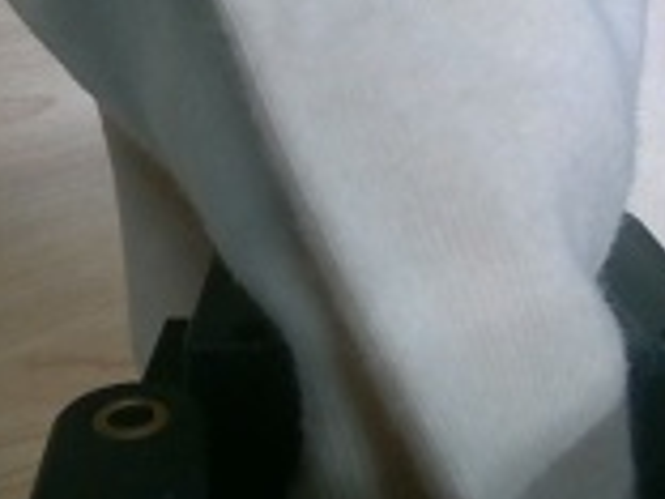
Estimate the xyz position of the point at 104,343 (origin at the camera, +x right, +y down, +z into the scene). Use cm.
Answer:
(-5.3, 2.1, 21.6)

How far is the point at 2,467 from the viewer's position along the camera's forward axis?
19.9 cm

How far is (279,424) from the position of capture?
7.6cm

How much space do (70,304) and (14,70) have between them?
0.058 metres

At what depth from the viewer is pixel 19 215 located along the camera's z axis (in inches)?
8.36

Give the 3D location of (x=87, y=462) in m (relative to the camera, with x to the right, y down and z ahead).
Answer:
(-0.017, 0.015, 0.065)

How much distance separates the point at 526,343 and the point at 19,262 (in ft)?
0.550

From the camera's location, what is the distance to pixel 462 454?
6.6 cm

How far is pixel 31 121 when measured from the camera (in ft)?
0.717

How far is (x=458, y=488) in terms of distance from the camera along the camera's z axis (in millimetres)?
66

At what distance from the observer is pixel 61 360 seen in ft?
0.689

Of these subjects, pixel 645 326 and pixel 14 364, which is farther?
pixel 14 364

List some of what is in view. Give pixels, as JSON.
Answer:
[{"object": "cloth", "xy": [432, 66]}]

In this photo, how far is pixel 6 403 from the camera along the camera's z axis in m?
0.202

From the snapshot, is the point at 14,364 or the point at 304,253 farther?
the point at 14,364
